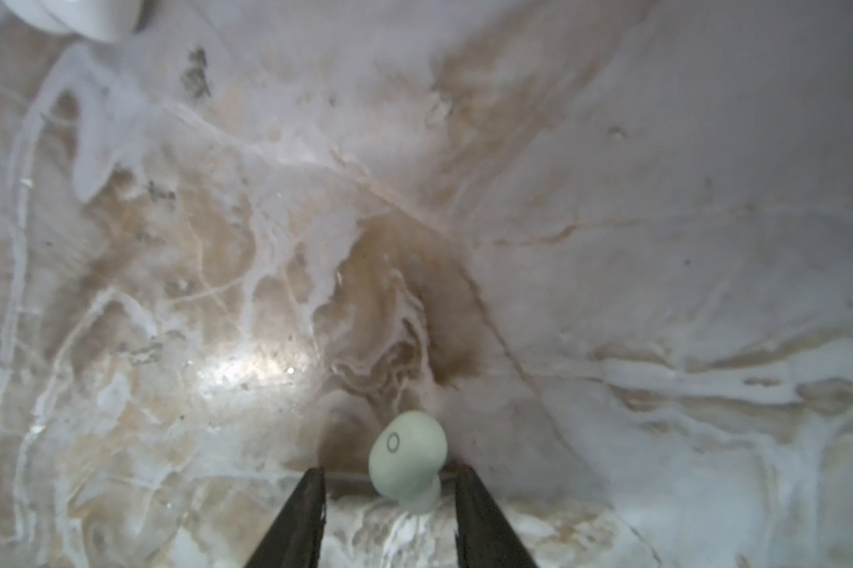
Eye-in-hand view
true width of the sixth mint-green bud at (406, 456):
2.0 centimeters
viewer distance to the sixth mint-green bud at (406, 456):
8.8 centimeters
